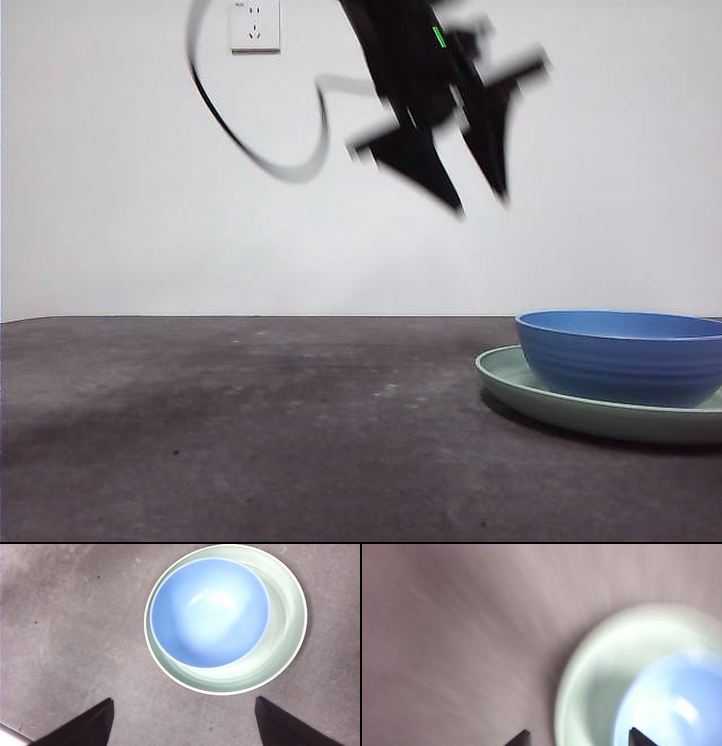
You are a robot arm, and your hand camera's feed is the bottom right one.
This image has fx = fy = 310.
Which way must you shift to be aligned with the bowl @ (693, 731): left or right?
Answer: right
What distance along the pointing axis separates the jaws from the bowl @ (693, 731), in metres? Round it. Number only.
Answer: 0.14
